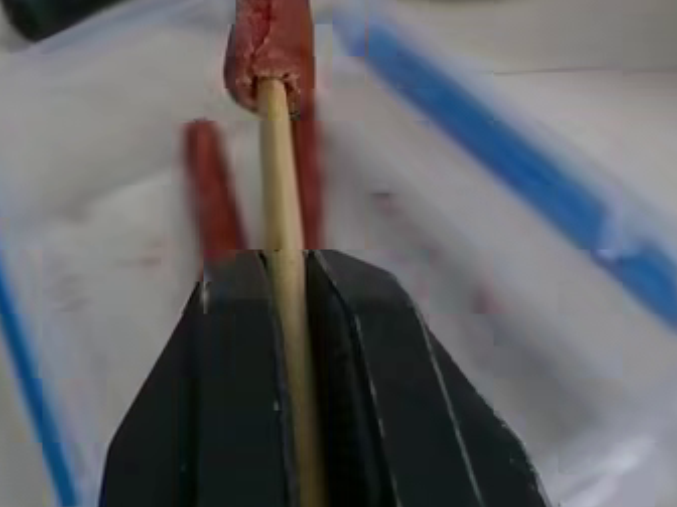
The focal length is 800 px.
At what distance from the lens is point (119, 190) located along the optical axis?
0.291 metres

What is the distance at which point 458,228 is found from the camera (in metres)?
0.264

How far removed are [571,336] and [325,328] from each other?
0.544 ft

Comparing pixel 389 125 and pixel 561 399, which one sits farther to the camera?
pixel 389 125

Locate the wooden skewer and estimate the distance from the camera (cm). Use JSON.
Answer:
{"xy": [283, 188], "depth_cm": 10.5}

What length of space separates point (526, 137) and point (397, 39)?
6.7 centimetres

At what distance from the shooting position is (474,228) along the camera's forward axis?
0.263 m

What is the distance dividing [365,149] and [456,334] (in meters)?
0.088

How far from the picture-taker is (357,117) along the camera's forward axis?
1.015 ft

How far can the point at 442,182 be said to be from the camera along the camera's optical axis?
0.913 ft

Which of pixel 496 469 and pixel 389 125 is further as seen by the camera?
pixel 389 125

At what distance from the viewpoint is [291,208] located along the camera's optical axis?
102mm

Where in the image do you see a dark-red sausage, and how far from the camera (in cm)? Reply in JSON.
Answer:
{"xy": [266, 9], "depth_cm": 14.8}

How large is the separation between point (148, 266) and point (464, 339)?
11.0 cm

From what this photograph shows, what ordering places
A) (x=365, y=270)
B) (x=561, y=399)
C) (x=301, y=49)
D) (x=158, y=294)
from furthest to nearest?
1. (x=158, y=294)
2. (x=561, y=399)
3. (x=301, y=49)
4. (x=365, y=270)

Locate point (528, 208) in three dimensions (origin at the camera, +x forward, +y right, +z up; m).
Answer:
(0.238, 0.054, 0.013)

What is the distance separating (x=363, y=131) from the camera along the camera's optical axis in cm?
30.3

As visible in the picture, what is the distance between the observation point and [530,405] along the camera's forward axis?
8.59 inches

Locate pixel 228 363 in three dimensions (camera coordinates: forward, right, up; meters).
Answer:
(0.069, -0.010, -0.010)
